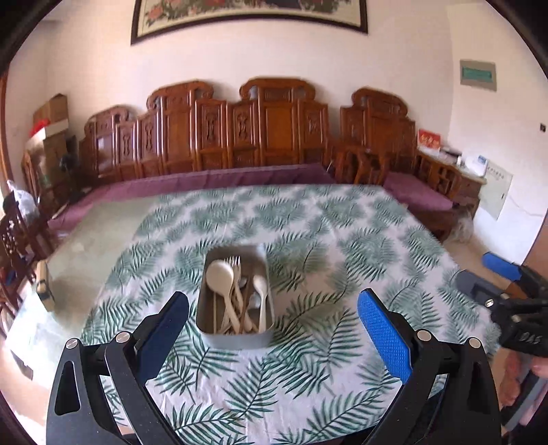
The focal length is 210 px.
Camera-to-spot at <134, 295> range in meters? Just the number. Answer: 0.375
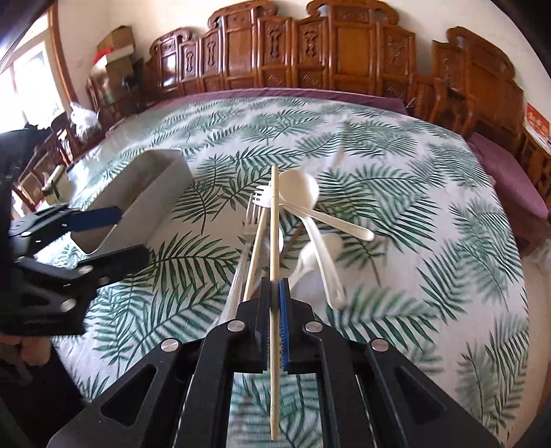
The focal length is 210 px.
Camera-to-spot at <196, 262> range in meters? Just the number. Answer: 0.222
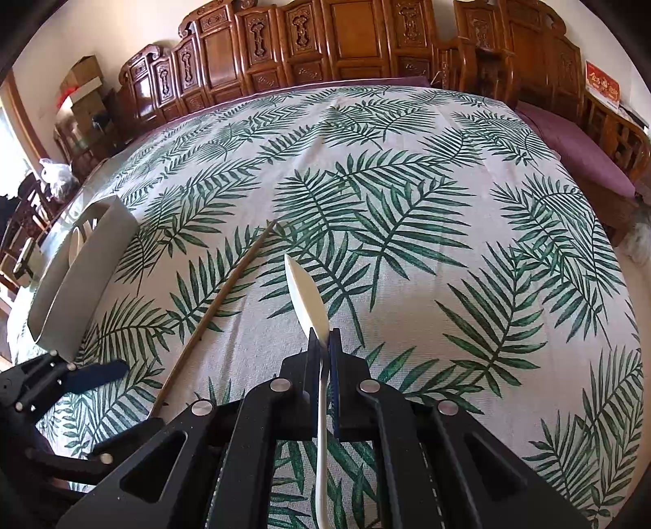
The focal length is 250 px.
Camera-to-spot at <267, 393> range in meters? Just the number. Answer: 0.073
